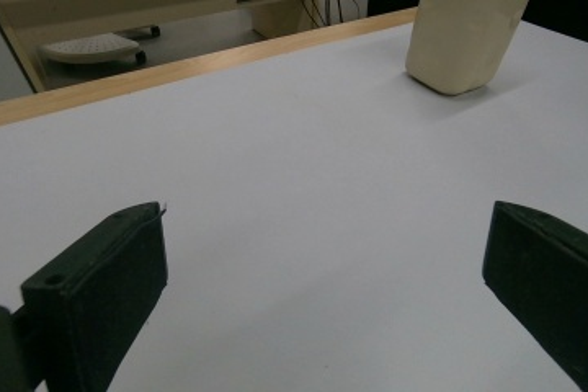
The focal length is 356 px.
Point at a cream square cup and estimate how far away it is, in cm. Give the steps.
Position in the image: (459, 42)
Edges: (409, 48), (506, 48)
Size in pixels = 506 − 409 = 97 px
Physical size ≈ 9.6 cm
Depth = focal length × physical size / size in pixels = 356 × 9.6 / 97 = 35.2 cm
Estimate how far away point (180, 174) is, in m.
0.290
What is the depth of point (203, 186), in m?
0.280
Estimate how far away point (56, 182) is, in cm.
28.2
